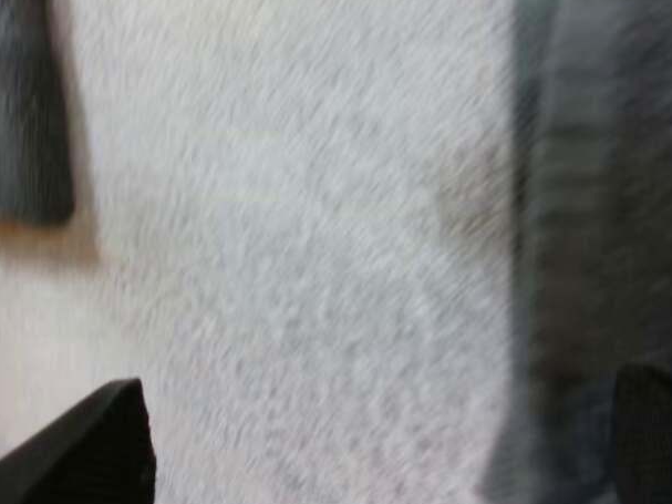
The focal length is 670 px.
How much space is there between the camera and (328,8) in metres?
0.218

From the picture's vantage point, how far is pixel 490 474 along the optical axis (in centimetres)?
20.9

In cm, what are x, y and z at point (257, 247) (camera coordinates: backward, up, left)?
(-26.1, 0.2, 3.0)

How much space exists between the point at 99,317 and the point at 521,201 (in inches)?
9.44

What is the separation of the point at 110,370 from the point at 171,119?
0.470 ft

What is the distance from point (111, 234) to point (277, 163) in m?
0.119

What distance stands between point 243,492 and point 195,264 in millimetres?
102

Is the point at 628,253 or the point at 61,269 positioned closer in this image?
the point at 628,253

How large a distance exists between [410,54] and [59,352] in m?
0.278

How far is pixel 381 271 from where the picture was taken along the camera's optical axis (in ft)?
0.734

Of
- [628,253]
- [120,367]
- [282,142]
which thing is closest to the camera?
[628,253]

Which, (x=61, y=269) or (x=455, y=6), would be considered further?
(x=61, y=269)

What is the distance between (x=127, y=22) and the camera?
0.937 feet

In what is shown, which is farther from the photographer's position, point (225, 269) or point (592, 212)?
point (225, 269)

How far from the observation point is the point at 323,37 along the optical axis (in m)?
0.221

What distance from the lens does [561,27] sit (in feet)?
0.559

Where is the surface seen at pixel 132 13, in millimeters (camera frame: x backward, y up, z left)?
(-282, 98, 84)

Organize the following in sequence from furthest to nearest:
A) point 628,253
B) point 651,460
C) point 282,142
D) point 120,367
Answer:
point 120,367, point 282,142, point 628,253, point 651,460

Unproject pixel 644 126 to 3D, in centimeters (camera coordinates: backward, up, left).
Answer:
(-15.9, 2.9, -7.2)

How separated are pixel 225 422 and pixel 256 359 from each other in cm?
4.0

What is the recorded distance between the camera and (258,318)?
0.269 m

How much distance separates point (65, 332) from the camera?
372mm

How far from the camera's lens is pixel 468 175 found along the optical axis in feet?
0.643
